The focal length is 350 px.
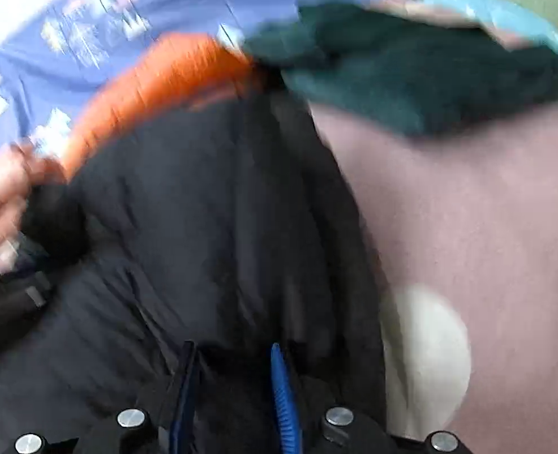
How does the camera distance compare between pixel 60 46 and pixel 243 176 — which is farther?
pixel 60 46

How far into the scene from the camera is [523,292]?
13.1 cm

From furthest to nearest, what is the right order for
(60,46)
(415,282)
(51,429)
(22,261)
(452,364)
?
(60,46)
(22,261)
(415,282)
(452,364)
(51,429)

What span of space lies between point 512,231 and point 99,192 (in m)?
0.216

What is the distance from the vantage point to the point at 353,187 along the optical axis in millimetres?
215

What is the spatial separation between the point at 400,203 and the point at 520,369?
112mm

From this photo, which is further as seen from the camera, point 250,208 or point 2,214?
point 2,214

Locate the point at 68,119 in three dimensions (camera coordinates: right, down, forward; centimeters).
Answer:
(-63.2, -35.0, 88.7)

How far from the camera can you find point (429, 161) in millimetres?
206

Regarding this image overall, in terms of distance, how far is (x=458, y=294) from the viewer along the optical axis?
0.144 meters

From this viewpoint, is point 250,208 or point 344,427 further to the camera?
point 250,208

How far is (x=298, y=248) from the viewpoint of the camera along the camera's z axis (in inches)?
4.69

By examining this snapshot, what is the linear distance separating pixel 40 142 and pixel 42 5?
486 millimetres

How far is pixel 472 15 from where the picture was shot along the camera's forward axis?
0.483 meters

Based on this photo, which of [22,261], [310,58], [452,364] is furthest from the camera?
[310,58]

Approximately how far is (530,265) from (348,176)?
126 millimetres

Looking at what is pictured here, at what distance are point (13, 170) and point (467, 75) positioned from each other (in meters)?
0.502

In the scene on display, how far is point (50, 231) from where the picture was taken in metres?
0.176

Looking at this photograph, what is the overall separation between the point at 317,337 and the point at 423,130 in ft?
0.525

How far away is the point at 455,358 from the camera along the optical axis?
0.414 feet

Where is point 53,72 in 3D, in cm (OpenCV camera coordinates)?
(-67.9, -50.9, 83.7)

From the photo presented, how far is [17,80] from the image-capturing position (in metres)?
0.824

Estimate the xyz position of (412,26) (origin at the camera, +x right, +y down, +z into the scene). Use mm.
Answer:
(137, -200, 284)
